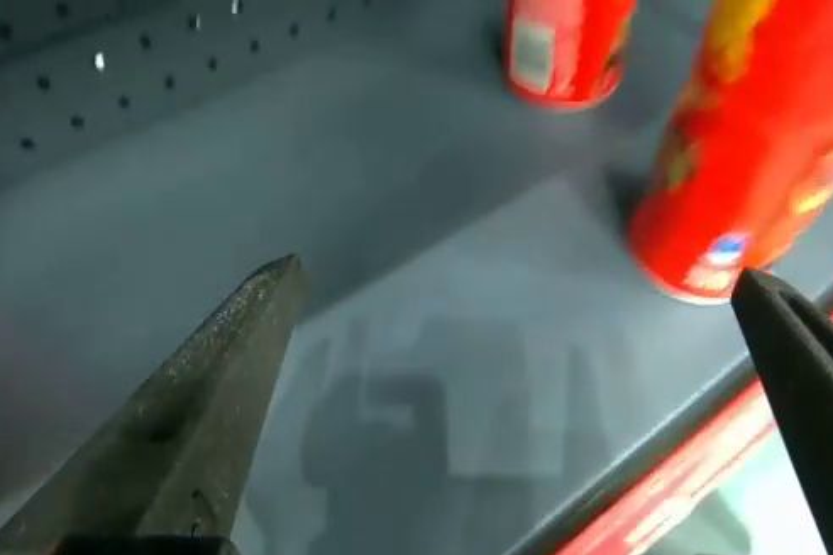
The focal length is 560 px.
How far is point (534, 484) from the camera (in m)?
0.199
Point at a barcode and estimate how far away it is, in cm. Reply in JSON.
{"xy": [532, 36], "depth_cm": 26.9}
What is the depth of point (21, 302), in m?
0.237
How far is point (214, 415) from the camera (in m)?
0.085
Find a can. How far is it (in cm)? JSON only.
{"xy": [566, 34], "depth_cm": 26.1}
